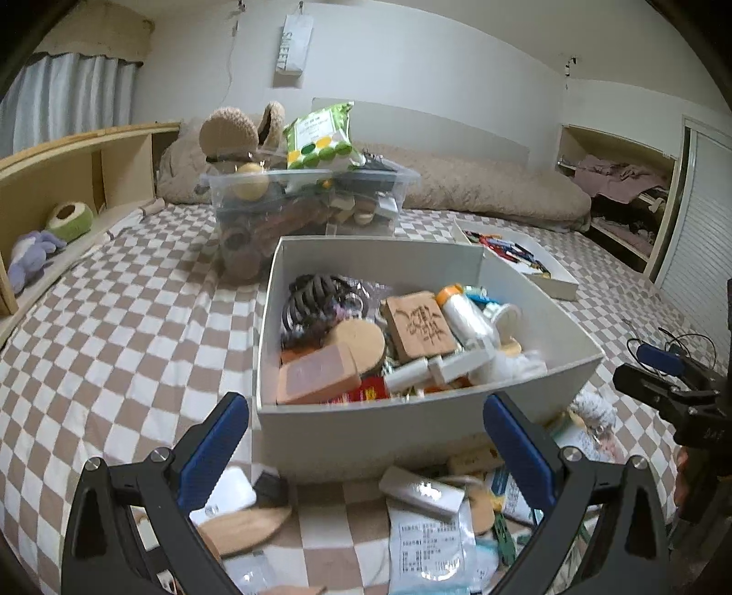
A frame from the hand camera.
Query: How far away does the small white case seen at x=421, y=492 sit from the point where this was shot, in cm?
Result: 17.7
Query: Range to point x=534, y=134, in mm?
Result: 1111
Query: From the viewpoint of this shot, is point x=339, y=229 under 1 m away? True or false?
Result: True.
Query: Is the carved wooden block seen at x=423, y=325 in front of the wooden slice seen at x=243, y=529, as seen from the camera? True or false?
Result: False.
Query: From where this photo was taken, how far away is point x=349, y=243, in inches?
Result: 14.1
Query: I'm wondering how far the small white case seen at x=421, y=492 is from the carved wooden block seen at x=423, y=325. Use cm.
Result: 16.6
